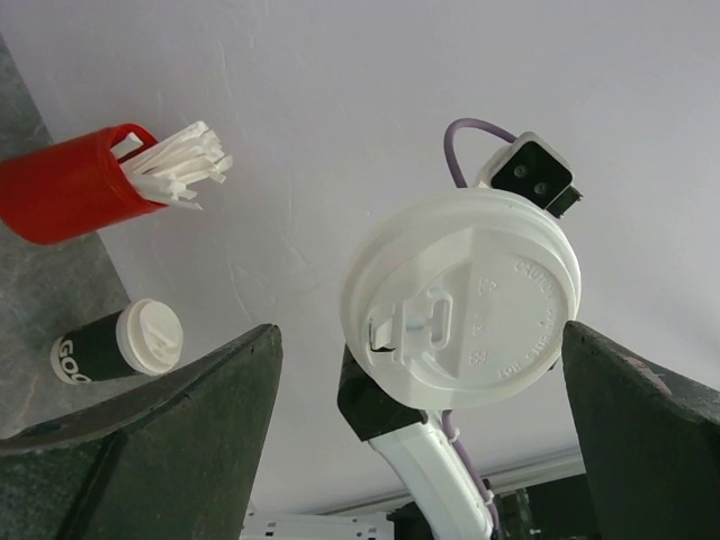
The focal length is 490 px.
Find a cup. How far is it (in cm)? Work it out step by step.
Pixel: (127, 345)
Endpoints: (103, 317), (130, 375)
Size in pixels = √((130 - 103)² + (375 - 317)²) = 64 px
True size ≈ 7.1 cm
Depth = focal length · true size / size in pixels = 490 · 7.1 / 64 = 54.4 cm
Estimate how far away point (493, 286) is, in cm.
16.6
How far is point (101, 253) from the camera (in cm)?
67.2
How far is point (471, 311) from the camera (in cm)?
16.8
